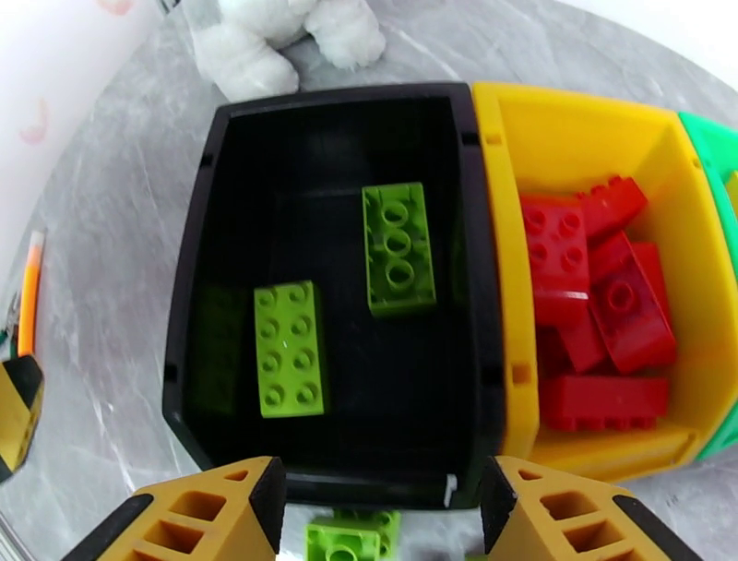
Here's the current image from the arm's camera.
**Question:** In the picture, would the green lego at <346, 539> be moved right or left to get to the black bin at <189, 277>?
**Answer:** left

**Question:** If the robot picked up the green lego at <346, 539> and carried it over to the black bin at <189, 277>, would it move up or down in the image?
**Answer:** up

